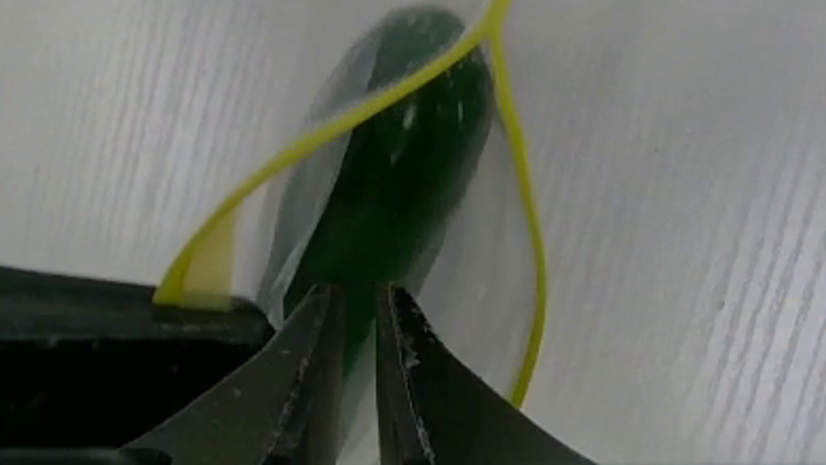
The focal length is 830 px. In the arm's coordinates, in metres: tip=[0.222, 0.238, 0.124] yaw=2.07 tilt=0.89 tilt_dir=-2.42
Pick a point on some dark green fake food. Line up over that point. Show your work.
Dark green fake food: pixel (406, 168)
Where the gripper would land: (454, 249)
Gap right in the picture ≈ 0.002 m
Gap up in the picture ≈ 0.024 m
Picture right, in the arm's axes = (cos(yaw), sin(yaw)) = (cos(2.07), sin(2.07)) = (-0.479, 0.878)
Picture up, in the arm's axes = (-sin(yaw), cos(yaw)) = (-0.878, -0.479)
Move = gap right × picture right + gap up × picture up = 0.002 × (-0.479, 0.878) + 0.024 × (-0.878, -0.479) = (-0.022, -0.010) m
Goal = tip + move = (0.222, 0.238) + (-0.022, -0.010) = (0.200, 0.228) m
Distance to move = √((-0.022)² + (-0.010)²) = 0.024 m
Lined up before the move (within 0.02 m)? 0.024 ≥ 0.02, so no
